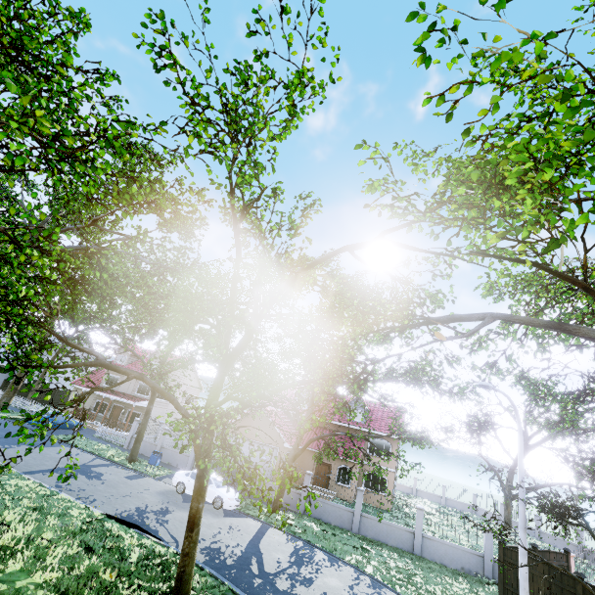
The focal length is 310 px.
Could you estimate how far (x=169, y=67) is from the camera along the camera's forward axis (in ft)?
19.9

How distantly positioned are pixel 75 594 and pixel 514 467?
41.5m

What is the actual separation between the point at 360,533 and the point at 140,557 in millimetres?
14486

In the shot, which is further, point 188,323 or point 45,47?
point 188,323

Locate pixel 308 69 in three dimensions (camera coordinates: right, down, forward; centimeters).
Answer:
(23, -467, 644)

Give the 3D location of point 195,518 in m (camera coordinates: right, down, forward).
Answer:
(-3.21, 6.92, 9.80)

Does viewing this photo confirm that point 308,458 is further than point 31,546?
Yes

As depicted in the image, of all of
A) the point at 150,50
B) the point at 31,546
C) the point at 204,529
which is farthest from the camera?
the point at 204,529

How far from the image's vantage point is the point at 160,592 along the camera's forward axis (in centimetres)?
918

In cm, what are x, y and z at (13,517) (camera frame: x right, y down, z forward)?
(-992, 766, 1089)

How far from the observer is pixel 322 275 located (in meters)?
12.6

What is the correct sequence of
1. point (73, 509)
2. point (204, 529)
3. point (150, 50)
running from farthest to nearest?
point (204, 529) → point (73, 509) → point (150, 50)

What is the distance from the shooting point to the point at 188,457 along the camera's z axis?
25.2m

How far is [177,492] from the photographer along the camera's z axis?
62.3 feet

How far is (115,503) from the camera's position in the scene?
15184 millimetres

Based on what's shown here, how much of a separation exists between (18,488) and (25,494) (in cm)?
54

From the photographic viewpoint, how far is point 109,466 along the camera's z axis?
69.2 feet

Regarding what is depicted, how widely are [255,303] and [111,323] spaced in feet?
47.8

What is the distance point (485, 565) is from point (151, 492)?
19.2 m

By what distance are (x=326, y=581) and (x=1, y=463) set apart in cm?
1770

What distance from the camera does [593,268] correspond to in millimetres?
7183

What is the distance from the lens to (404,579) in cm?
1455

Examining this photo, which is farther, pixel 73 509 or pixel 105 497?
pixel 105 497
